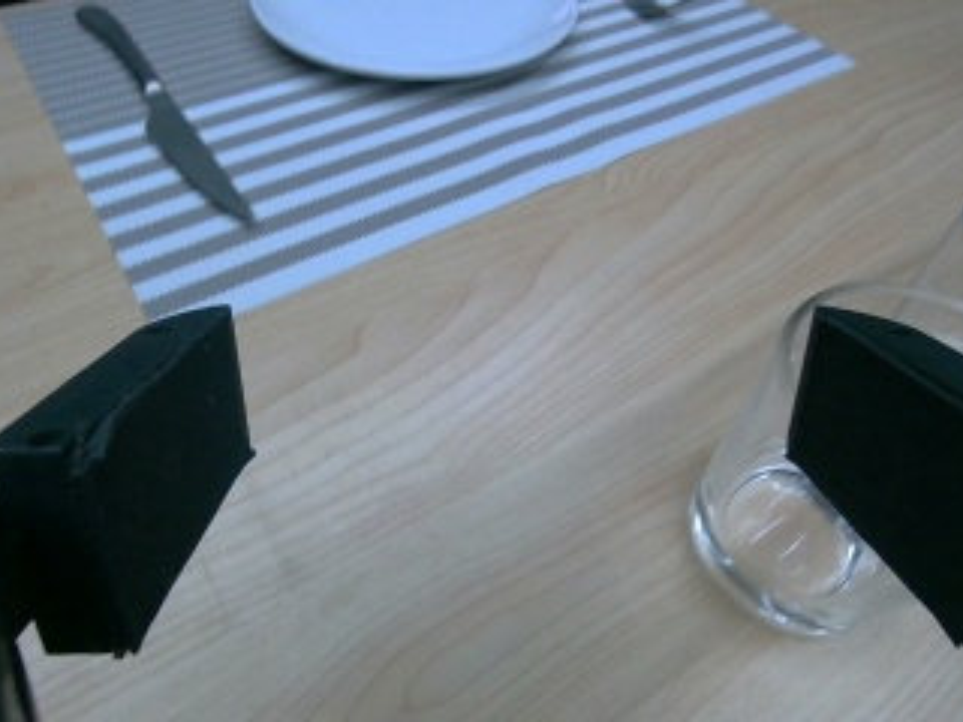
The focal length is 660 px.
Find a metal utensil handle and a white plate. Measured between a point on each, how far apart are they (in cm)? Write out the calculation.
Metal utensil handle: pixel (124, 52), depth ≈ 36.6 cm
White plate: pixel (386, 37), depth ≈ 39.1 cm
Gap across the image ≈ 14.6 cm
Depth gap = 39.1 − 36.6 = 2.5 cm
Straight-line distance = √(gap across the image² + depth gap²) = √(14.6² + 2.5²) = 14.8 cm
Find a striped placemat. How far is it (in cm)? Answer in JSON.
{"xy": [368, 160], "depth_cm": 32.6}
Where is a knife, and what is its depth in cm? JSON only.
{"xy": [170, 127], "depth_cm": 32.9}
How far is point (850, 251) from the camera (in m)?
0.31
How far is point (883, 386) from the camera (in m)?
0.08
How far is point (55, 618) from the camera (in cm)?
6.7
